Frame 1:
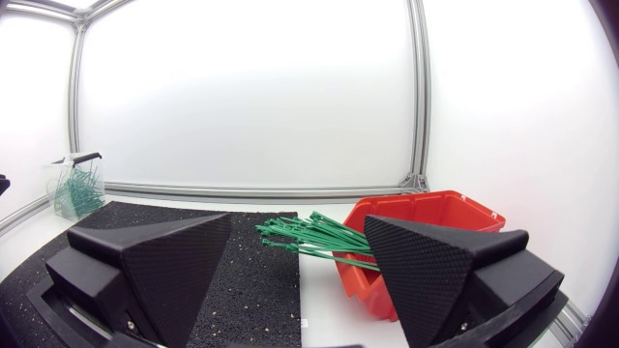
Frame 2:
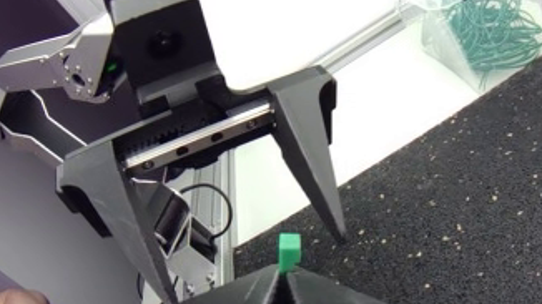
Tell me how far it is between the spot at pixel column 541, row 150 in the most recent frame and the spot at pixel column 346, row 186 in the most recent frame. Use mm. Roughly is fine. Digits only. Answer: 258
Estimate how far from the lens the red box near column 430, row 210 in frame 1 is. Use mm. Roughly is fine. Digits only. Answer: 323
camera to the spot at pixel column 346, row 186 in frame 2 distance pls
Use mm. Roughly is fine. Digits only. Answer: 501
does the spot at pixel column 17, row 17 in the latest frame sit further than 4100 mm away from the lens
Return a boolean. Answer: False
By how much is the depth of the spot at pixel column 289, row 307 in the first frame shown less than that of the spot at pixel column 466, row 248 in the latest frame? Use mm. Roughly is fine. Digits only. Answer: 89
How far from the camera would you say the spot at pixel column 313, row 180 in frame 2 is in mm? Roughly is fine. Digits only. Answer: 162
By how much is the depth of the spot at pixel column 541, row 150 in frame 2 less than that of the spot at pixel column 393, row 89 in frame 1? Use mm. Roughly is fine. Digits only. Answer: 253
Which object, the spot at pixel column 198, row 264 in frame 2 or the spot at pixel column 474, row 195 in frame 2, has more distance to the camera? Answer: spot at pixel column 198, row 264 in frame 2
